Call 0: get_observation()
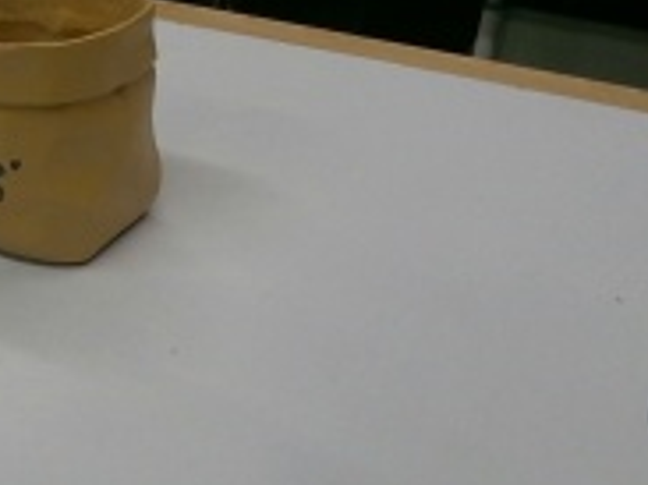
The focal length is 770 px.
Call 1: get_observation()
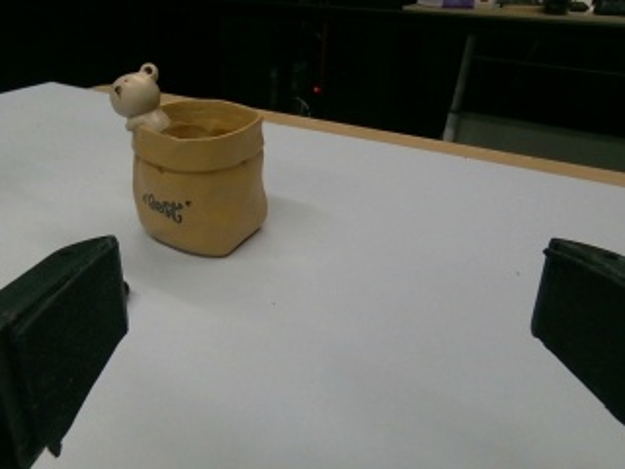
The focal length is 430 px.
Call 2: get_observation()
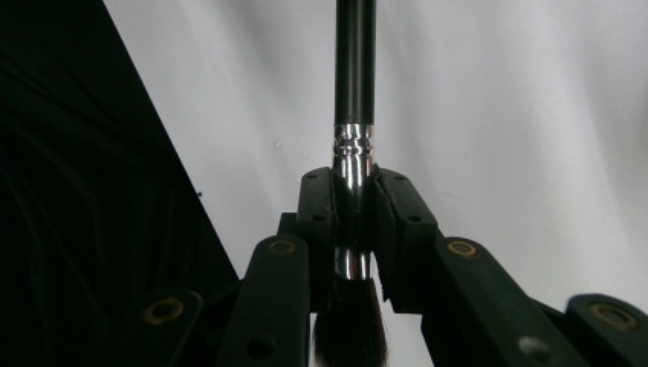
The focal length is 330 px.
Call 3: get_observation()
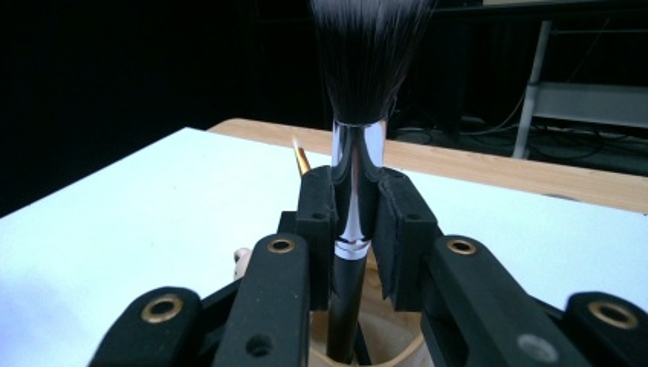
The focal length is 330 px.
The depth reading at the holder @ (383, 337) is 0.21 metres.
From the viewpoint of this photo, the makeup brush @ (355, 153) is 0.09 metres away.
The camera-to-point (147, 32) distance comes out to 1.06 metres.
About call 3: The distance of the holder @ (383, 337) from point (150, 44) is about 1.18 metres.
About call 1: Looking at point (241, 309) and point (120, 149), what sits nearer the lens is point (241, 309).
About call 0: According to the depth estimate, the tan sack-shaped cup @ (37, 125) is 0.22 metres from the camera.
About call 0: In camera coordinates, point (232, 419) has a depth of 0.20 metres.
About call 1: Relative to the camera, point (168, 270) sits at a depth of 0.25 metres.
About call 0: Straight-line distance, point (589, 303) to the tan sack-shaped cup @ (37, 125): 0.18 metres.
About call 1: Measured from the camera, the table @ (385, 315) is 0.22 metres away.
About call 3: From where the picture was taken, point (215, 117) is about 1.32 metres away.
